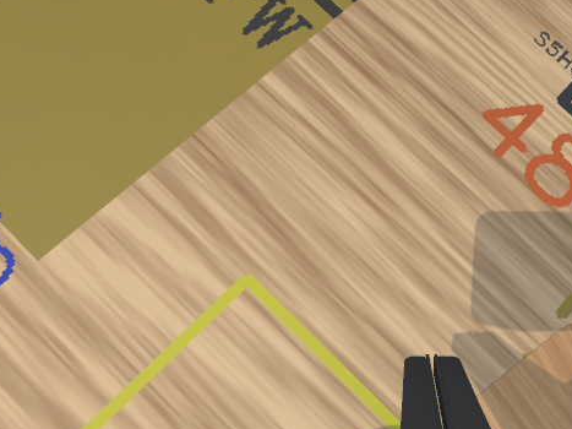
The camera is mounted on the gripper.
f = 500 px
depth separation the surface at (x=385, y=373) to the surface at (x=565, y=113) ... 2 cm
straight-line distance the surface at (x=18, y=1) to the surface at (x=298, y=338) ... 14 cm
the surface at (x=112, y=239) depth value ... 15 cm
the surface at (x=18, y=1) depth estimate ... 18 cm
the surface at (x=550, y=45) distance from viewpoint ... 17 cm
direct distance the surface at (x=112, y=239)–the surface at (x=550, y=45) ... 16 cm
camera-to-surface at (x=375, y=367) distance ... 14 cm
